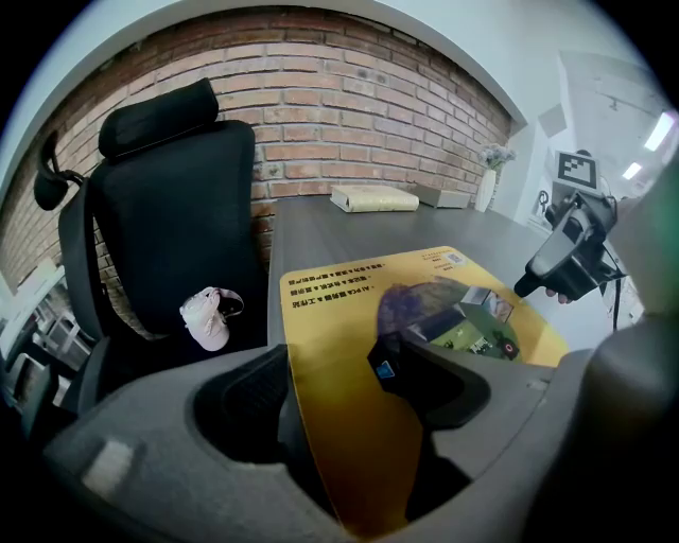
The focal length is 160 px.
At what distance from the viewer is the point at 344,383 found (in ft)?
0.305

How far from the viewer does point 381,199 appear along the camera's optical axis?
38.7cm

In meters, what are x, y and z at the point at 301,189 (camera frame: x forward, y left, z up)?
(0.505, 0.138, 0.269)

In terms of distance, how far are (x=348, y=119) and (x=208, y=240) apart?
1.847ft

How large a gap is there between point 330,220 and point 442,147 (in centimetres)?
69.7

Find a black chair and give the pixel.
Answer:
(175, 211)

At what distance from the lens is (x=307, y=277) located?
178 millimetres

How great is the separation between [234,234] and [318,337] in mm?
407

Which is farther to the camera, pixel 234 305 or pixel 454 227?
pixel 234 305

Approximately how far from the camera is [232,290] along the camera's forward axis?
17.11 inches

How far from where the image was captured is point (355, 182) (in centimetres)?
55.3

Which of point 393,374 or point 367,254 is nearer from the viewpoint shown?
point 393,374

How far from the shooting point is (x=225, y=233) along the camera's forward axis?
36.9 cm

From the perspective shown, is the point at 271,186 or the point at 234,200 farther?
the point at 271,186

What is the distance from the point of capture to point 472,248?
10.53 inches

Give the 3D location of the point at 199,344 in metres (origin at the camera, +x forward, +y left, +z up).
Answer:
(0.349, 0.415, -0.222)

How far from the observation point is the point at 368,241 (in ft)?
0.857

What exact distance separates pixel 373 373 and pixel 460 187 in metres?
1.033
